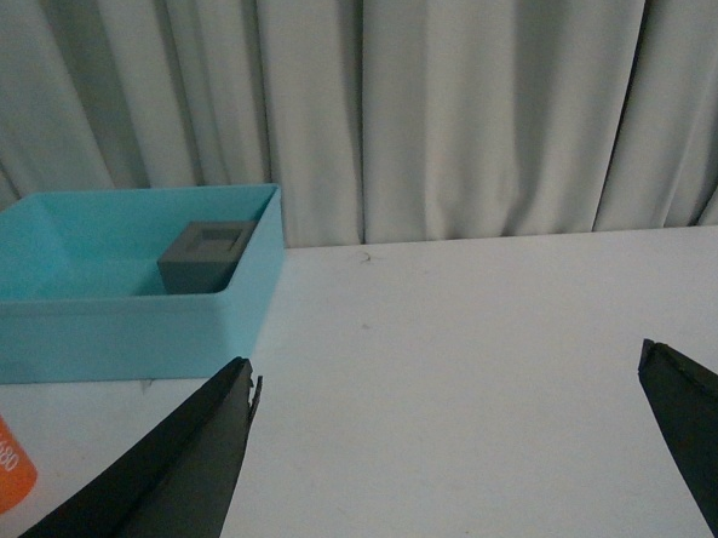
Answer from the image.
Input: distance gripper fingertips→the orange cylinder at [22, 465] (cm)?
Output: It's 40.2 centimetres.
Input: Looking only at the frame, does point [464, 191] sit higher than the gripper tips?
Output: Yes.
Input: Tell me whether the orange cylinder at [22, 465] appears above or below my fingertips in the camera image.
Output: The orange cylinder at [22, 465] appears below the fingertips in the camera image.
